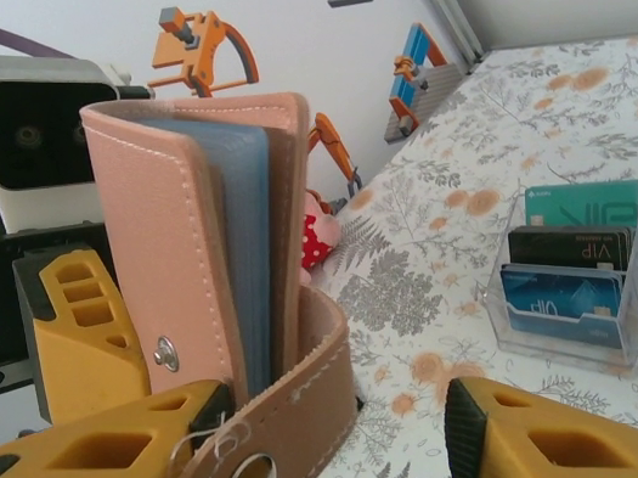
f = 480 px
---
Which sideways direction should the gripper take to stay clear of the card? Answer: left
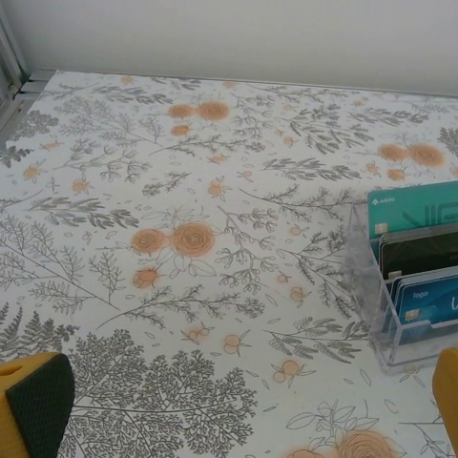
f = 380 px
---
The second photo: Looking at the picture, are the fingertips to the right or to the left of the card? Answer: left
